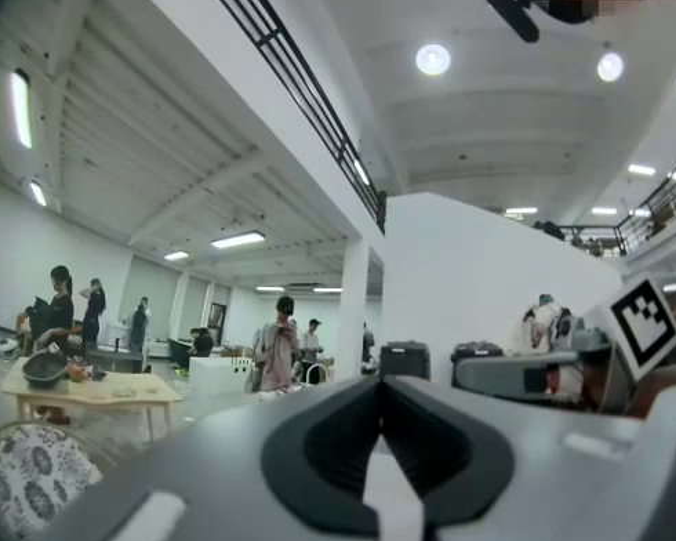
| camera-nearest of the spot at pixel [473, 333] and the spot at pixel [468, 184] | The spot at pixel [473, 333]. |
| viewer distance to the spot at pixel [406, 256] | 3.33 meters. |
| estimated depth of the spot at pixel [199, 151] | 1.76 meters. |
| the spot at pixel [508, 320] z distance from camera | 2.30 meters. |
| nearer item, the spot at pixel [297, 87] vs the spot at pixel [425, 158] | The spot at pixel [297, 87]. |
